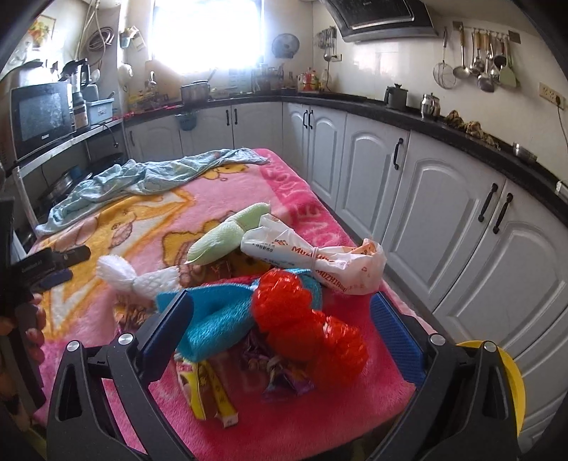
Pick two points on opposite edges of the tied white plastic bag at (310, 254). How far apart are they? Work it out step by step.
True size ~ 16.2 cm
Edges: (242, 237), (382, 273)
Size in pixels = sqrt((382 - 242)**2 + (273 - 237)**2) = 145 px
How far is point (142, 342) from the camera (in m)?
0.063
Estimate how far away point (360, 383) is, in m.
0.160
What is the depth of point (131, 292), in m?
0.225
